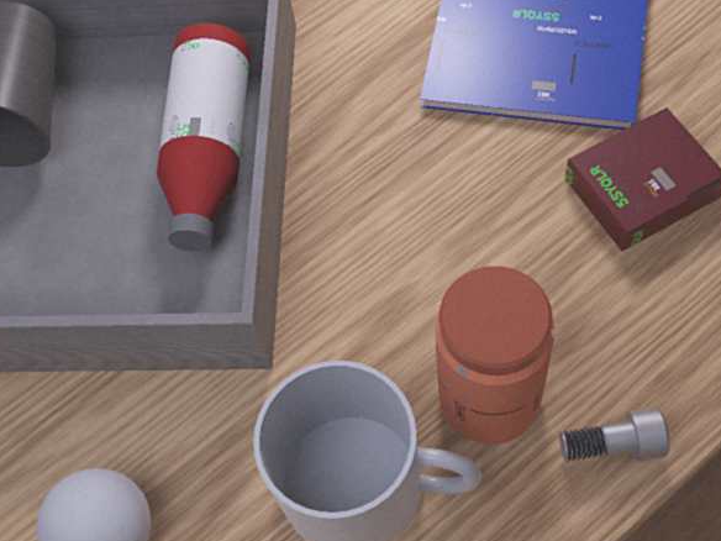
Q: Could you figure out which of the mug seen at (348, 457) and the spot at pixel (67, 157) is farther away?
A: The spot at pixel (67, 157)
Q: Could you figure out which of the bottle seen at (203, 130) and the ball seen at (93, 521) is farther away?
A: The bottle
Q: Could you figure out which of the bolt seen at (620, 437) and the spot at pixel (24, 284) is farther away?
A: The spot at pixel (24, 284)
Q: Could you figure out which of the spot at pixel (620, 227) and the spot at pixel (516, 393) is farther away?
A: The spot at pixel (620, 227)
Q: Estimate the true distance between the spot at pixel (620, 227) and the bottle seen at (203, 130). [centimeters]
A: About 29.6 cm
